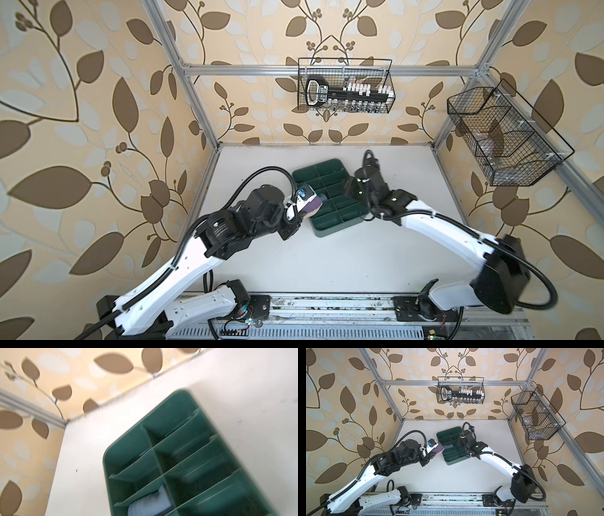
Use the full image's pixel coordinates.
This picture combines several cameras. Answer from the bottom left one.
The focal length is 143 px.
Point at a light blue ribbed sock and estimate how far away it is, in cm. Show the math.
Position in the image: (148, 506)
Edge pixels: (143, 496), (154, 515)
Apparent span = sqrt((154 - 143)^2 + (515 - 496)^2) = 22 px
True span: about 4.1 cm
Distance = focal length * true span / apparent span = 143 * 4.1 / 22 = 26.6 cm
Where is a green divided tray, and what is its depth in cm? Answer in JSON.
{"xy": [106, 459], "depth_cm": 33.9}
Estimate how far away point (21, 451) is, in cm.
55.2
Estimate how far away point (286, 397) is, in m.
0.268
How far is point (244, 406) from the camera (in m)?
0.300
